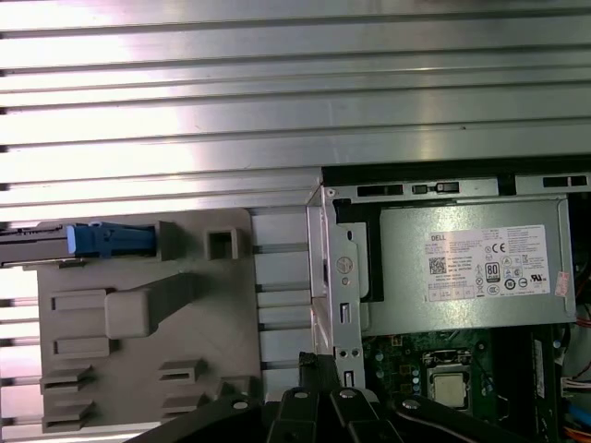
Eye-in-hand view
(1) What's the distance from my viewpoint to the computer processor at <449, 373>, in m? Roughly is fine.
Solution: 0.35m
